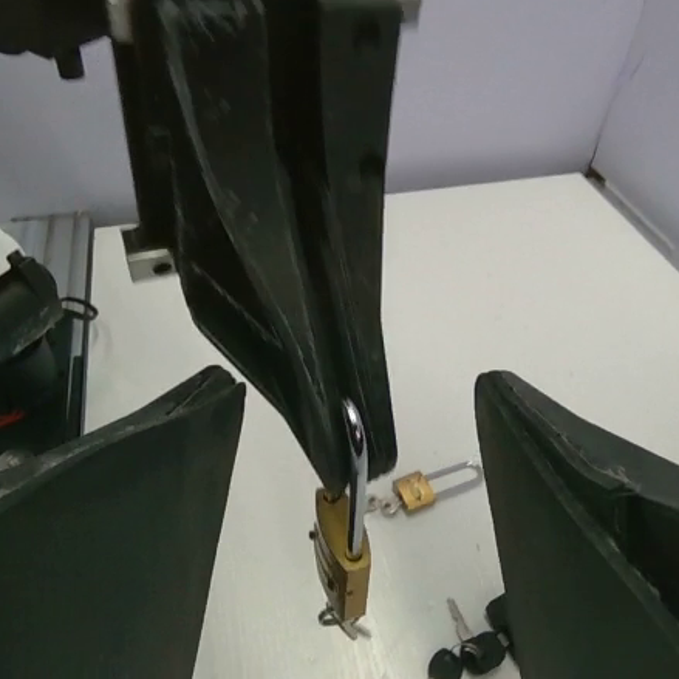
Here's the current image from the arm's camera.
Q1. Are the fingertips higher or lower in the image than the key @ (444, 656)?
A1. higher

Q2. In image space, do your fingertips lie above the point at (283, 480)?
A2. yes

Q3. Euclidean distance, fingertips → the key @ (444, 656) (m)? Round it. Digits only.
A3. 0.35

